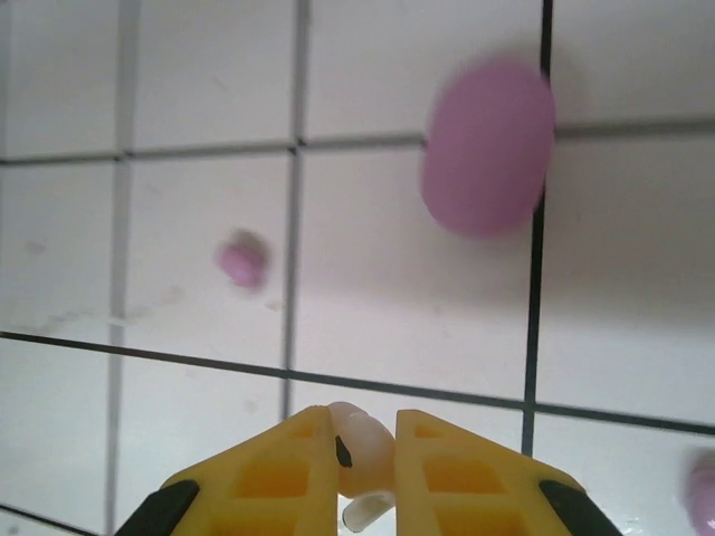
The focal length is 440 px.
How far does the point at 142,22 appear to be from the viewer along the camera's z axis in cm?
22.1

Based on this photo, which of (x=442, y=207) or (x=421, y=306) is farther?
(x=421, y=306)

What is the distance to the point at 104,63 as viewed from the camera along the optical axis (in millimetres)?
230

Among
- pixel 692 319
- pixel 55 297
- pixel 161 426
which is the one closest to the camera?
pixel 692 319

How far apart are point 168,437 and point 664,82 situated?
254 millimetres

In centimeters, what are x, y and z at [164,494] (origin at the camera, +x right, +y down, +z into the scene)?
(-2.7, 3.1, 6.1)

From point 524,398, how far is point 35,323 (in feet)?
0.847

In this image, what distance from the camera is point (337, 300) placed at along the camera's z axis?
0.610 feet

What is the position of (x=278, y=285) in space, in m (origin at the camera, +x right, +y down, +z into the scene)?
(-0.035, 0.006, 0.195)

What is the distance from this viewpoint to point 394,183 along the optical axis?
0.178 meters

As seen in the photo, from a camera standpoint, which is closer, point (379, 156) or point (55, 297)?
point (379, 156)

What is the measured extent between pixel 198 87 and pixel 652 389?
0.227 meters

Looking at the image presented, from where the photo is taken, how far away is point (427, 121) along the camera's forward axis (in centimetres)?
17.4

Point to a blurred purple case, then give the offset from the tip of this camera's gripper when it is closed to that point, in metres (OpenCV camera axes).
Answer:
(489, 145), offset (0.041, -0.076, 0.051)

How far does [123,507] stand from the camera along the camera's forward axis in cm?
22.5

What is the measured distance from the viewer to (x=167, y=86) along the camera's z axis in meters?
0.216

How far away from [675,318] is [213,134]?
20.1 centimetres

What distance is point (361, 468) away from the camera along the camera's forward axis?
9.3 centimetres

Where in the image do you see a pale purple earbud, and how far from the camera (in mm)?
(240, 259), 190 mm
